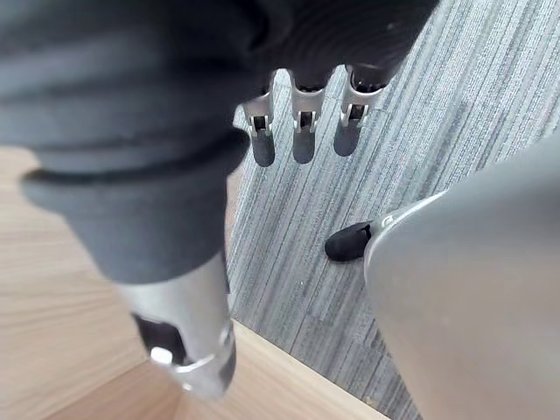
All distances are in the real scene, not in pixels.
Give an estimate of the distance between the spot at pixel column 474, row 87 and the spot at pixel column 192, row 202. about 65.4 centimetres
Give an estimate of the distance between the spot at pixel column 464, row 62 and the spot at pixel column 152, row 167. about 67.7 centimetres
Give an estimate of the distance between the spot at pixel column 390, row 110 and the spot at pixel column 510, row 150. about 23.0 centimetres
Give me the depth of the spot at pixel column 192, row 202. about 7.1 centimetres
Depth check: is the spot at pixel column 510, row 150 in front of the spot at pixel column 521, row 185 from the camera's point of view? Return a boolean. false
